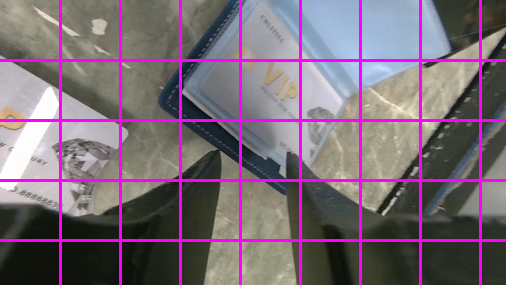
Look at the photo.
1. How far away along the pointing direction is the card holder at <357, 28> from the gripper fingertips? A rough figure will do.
0.07m
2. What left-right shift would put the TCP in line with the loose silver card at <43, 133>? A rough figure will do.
left by 0.09m
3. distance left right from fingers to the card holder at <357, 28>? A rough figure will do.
right by 0.06m
